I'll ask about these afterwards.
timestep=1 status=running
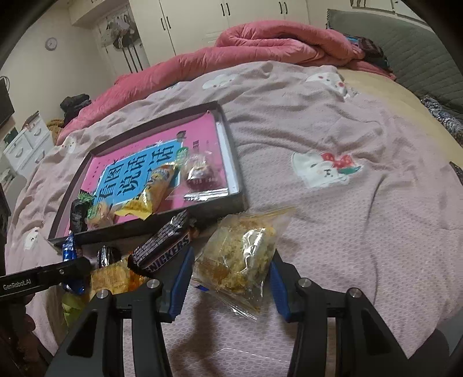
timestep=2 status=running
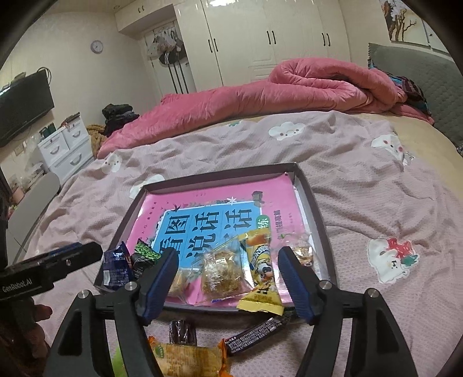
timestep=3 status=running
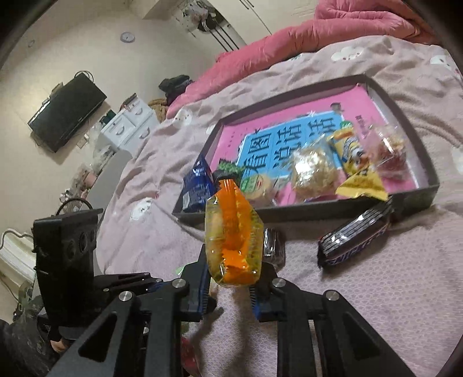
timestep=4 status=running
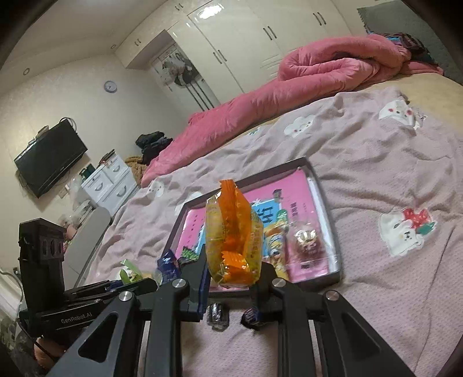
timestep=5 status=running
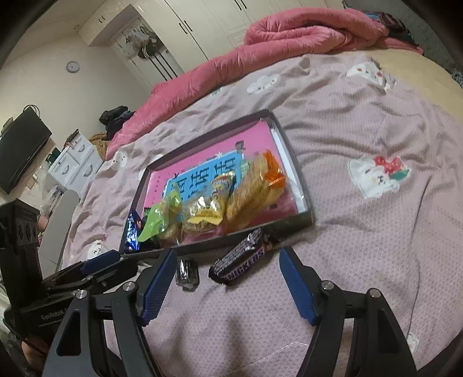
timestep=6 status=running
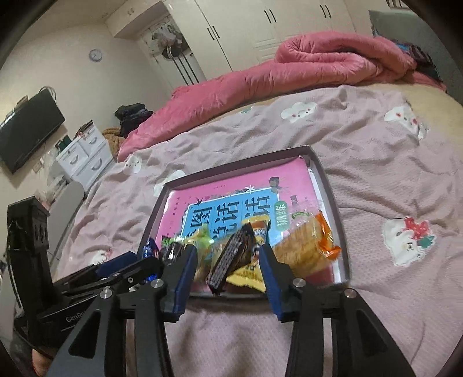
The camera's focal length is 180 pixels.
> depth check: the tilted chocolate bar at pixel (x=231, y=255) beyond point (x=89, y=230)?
No.
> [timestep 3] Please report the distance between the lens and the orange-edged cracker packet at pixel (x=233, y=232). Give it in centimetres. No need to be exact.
Approx. 8 cm.
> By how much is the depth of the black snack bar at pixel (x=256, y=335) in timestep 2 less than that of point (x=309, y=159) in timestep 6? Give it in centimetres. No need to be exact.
15 cm.
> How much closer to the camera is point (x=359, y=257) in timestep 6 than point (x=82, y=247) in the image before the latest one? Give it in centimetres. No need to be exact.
23 cm.
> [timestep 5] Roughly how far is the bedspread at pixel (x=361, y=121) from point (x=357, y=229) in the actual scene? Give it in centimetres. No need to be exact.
Approx. 18 cm.
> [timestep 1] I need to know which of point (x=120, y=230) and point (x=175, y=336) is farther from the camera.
Point (x=120, y=230).
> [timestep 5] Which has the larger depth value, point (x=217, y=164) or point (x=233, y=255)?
Point (x=217, y=164).
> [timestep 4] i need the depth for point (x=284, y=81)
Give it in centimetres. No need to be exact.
Approx. 61 cm.
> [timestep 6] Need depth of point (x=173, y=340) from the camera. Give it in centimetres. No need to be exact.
Approx. 18 cm.
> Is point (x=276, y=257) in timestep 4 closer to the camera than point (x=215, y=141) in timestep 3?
Yes.
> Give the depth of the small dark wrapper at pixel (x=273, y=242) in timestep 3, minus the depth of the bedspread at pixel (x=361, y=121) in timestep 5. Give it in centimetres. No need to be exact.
-5 cm.
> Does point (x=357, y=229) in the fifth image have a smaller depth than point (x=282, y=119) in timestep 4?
Yes.
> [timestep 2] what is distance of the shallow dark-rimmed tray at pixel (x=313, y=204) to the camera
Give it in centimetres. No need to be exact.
Approx. 22 cm.
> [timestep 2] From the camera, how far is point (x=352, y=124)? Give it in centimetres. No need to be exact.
Approx. 40 cm.
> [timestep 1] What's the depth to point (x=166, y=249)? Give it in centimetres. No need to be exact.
Approx. 14 cm.
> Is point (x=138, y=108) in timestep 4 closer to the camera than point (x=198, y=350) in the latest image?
No.
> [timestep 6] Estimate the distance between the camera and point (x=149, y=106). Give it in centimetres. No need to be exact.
Approx. 236 cm.
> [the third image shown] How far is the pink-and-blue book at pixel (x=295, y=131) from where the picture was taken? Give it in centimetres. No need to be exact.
Approx. 23 cm.
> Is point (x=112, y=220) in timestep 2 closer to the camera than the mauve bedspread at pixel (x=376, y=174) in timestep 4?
No.
